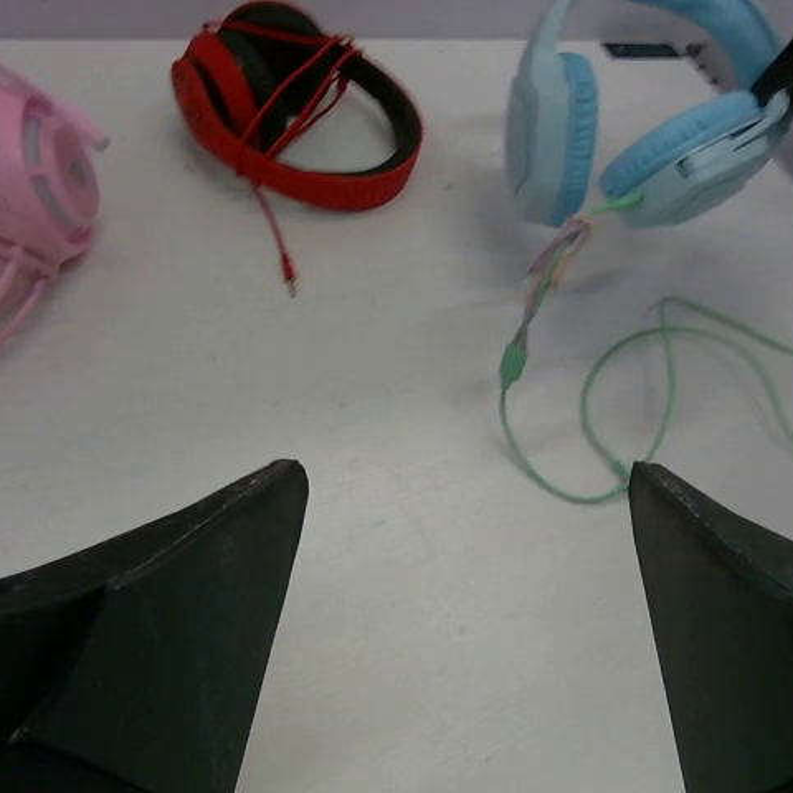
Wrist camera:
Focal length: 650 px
1. Would sliding the padded ear cup at 256,73 a little leftward in the image bring it nearer to the pink headset at 35,197?
yes
2. If a sideways scanning beam hits the padded ear cup at 256,73 after the pink headset at 35,197, is it travelling toward the right or left?
right
3. If you slide a sheet of paper up over the printed photo from its bottom edge, which of the padded ear cup at 256,73 or the pink headset at 35,197 gets hidden first?
the pink headset
